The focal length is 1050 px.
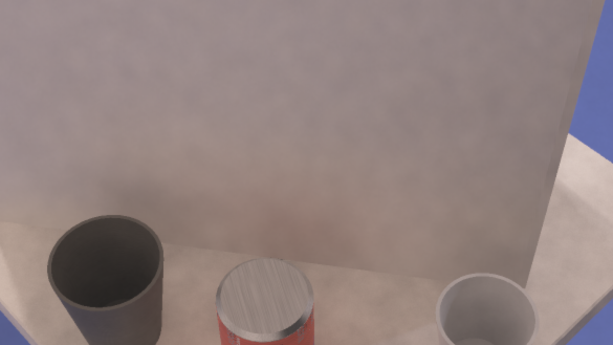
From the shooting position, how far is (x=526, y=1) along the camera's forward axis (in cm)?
67.0

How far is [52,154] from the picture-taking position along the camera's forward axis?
882mm

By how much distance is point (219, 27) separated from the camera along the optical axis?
73.5 centimetres

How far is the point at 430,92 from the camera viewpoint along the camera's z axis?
749 mm

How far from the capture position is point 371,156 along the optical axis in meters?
0.81

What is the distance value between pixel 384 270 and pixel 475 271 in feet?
0.26

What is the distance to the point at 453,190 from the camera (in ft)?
2.72

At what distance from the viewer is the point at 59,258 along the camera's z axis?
835 mm

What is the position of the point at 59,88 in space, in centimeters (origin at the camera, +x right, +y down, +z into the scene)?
(-19.0, -6.5, 81.5)

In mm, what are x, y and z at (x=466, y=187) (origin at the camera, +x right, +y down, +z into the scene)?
(125, 11, 824)

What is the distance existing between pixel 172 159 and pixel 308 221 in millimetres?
127

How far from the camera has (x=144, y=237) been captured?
2.792 ft

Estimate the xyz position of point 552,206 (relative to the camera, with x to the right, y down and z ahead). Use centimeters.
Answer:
(22.9, 3.1, 98.0)

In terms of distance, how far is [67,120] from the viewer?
0.84 meters
